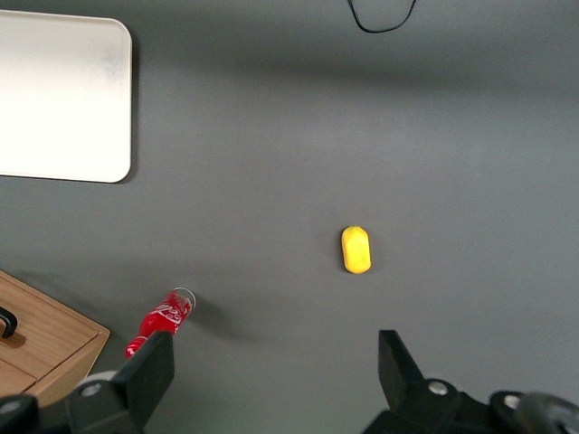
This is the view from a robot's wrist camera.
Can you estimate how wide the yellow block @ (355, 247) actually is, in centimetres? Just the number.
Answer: 4.3
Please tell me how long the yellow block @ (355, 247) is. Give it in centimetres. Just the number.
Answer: 8.1
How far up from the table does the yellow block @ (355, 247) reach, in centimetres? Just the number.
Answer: 5.0
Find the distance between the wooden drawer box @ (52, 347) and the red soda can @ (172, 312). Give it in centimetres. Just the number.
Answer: 19.3
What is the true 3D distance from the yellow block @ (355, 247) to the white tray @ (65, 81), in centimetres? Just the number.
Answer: 56.2
